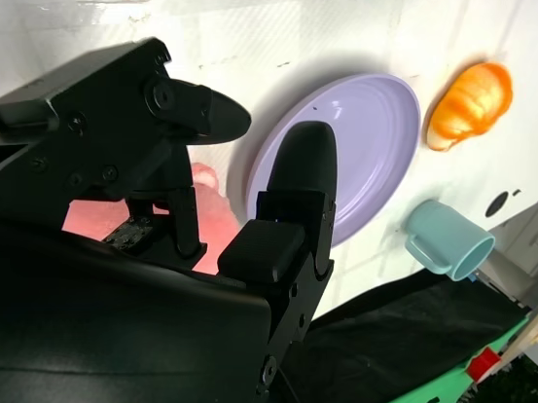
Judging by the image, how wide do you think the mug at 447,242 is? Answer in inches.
~4.3 inches.

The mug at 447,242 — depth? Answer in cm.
~49.2 centimetres.

